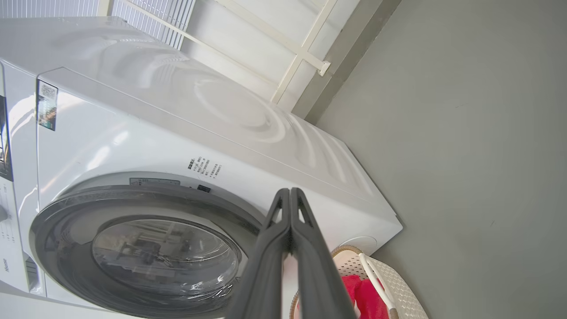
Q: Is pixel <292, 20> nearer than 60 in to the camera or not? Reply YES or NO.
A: YES
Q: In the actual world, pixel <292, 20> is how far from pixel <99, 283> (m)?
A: 1.188 m
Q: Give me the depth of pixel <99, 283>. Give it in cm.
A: 45.8 cm
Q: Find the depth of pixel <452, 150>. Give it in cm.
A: 47.6 cm
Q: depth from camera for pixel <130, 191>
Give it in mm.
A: 316 mm
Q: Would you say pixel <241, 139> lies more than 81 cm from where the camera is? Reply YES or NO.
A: NO
